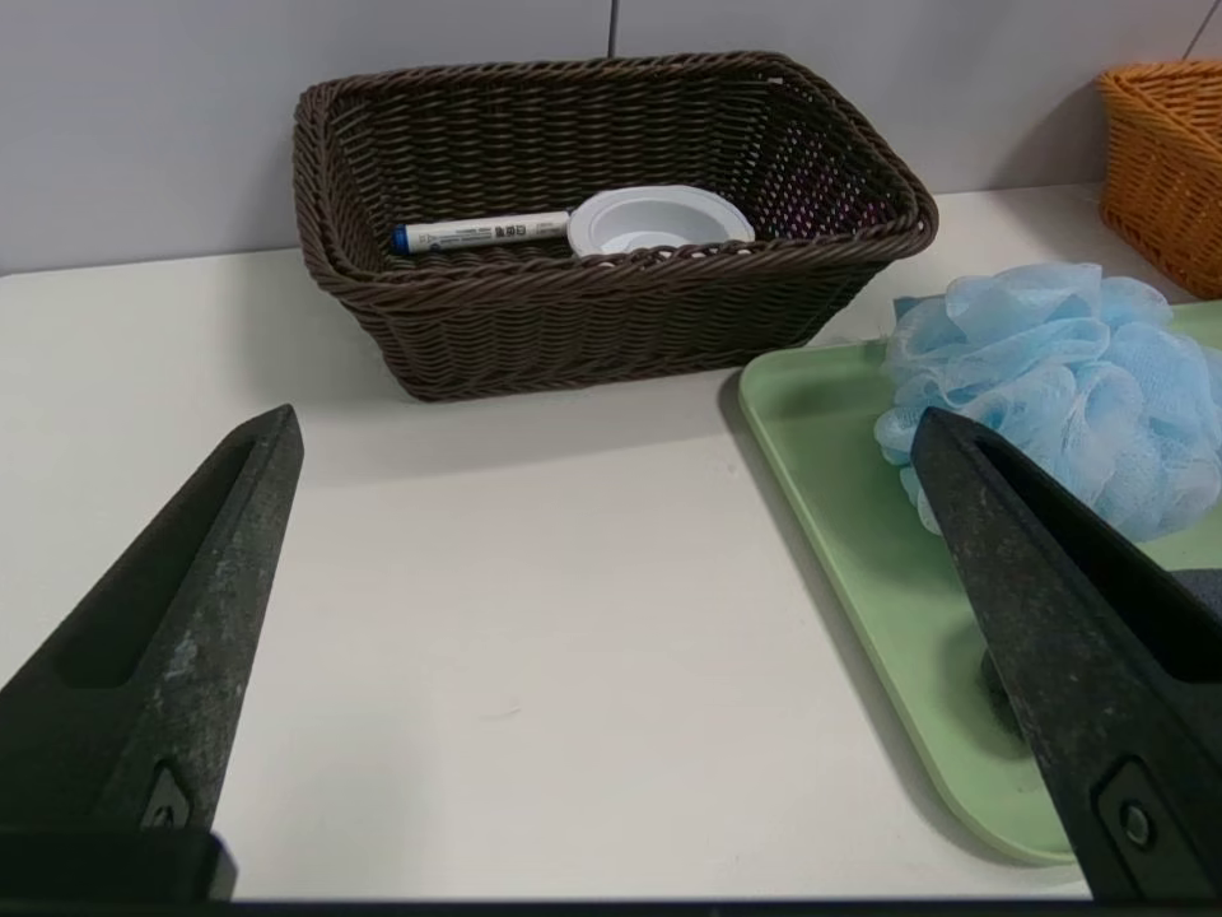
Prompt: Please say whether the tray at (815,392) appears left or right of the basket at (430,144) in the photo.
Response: right

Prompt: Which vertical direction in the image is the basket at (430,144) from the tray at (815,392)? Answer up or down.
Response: up

